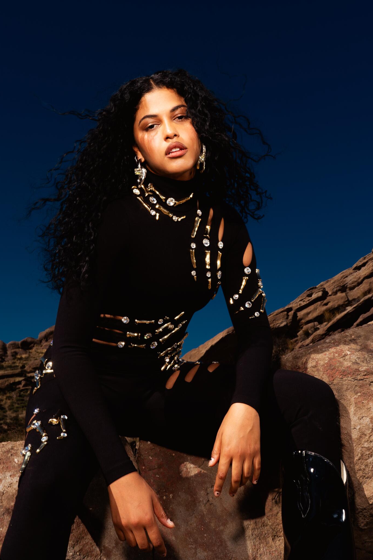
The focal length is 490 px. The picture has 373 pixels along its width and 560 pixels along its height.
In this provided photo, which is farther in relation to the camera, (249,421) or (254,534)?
(254,534)

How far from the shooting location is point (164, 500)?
246 centimetres

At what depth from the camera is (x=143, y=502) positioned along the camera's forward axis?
5.83ft

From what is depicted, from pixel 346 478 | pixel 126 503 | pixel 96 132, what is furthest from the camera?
pixel 96 132

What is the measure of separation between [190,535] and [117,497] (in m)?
0.82

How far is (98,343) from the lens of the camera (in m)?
2.34

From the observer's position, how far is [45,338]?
44.0 metres

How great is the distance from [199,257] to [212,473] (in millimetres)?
1114

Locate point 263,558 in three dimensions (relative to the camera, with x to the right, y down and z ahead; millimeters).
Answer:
(367, 1350, 2484)

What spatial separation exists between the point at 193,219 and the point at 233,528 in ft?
5.03

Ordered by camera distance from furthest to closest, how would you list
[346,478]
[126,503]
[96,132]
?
[96,132] → [346,478] → [126,503]

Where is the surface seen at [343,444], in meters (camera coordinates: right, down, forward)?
(0.76, 0.80, 2.50)

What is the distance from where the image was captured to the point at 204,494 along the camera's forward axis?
2525mm

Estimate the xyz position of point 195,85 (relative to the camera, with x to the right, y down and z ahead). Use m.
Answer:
(0.05, -1.06, 2.62)

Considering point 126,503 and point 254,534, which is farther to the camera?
point 254,534

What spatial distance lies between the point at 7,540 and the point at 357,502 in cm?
163

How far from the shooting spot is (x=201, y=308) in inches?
102

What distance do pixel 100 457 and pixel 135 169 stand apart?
4.55 ft

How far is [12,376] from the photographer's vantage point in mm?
28035

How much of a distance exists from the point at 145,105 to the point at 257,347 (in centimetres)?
134

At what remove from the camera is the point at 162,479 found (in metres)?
2.51

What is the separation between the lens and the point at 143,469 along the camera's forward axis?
8.25 ft
